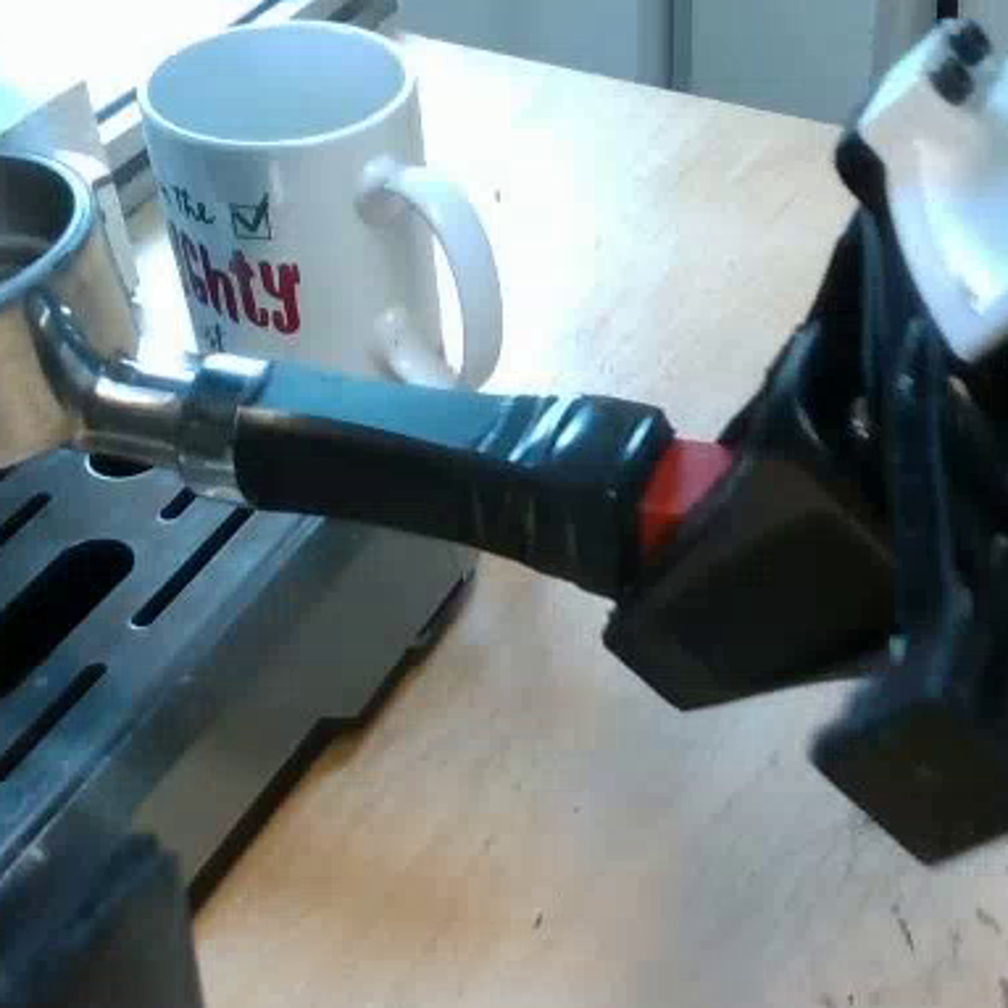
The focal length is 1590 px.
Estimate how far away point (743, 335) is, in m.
0.55
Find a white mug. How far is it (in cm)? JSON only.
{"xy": [306, 209], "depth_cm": 46.0}
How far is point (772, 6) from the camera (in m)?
1.34
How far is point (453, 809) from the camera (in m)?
0.40
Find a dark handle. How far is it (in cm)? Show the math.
Position in the image: (535, 480)
Endpoints: (246, 404), (637, 503)
Size in the image = sqrt((637 - 246)**2 + (503 - 404)**2) = 403 px
Actual size ~ 6.7 cm
Distance from the camera = focal length * actual size / size in the image = 1590 * 6.7 / 403 = 26.4 cm
